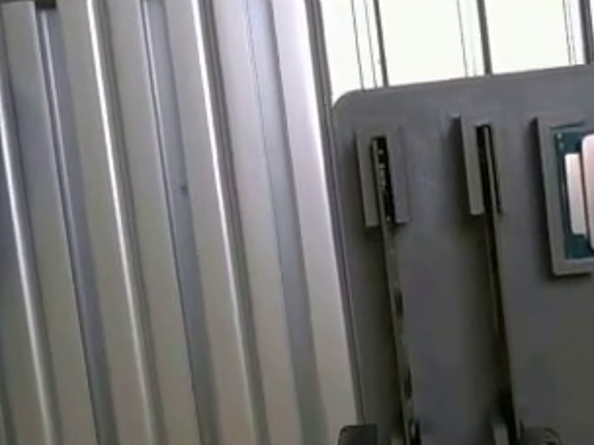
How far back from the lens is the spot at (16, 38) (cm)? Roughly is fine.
31

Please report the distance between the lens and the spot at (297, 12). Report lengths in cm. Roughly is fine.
29

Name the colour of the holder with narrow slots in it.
Dark grey

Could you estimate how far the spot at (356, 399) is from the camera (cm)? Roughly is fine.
30

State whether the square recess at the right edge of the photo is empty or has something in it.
The recess has something in it.

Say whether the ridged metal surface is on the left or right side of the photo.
The ridged metal surface is on the left side.

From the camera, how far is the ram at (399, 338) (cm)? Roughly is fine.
28

